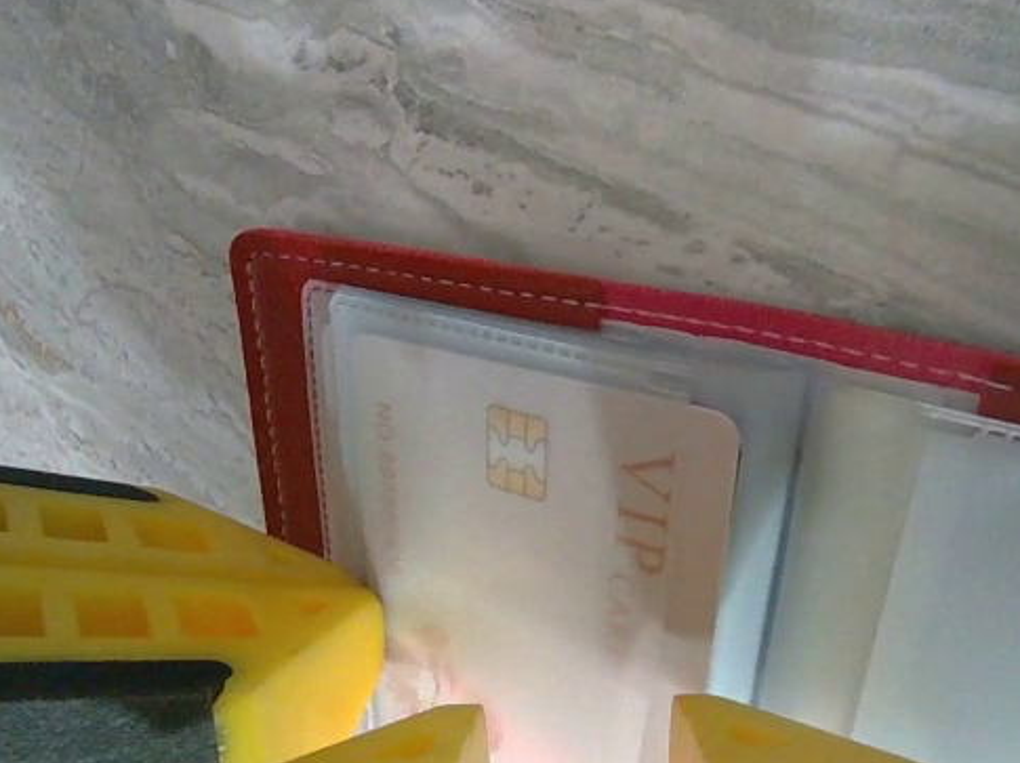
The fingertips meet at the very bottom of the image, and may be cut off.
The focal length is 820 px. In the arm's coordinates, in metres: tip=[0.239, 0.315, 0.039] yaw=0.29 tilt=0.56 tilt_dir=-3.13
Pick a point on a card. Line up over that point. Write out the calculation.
Card: pixel (547, 511)
Spot straight below the gripper: (631, 681)
Error right in the picture ≈ -0.010 m
Error up in the picture ≈ 0.021 m
Picture right, in the arm's axes = (cos(yaw), sin(yaw)) = (cos(0.29), sin(0.29)) = (0.958, 0.286)
Picture up, in the arm's axes = (-sin(yaw), cos(yaw)) = (-0.286, 0.958)
Move = error right * picture right + error up * picture up = -0.010 * (0.958, 0.286) + 0.021 * (-0.286, 0.958) = (-0.016, 0.017) m
New position = tip + move = (0.239, 0.315) + (-0.016, 0.017) = (0.223, 0.332) m
Distance to move = sqrt((-0.016)^2 + 0.017^2) = 0.023 m
Lined up before the move (within 0.02 m)? 0.023 >= 0.02, so no
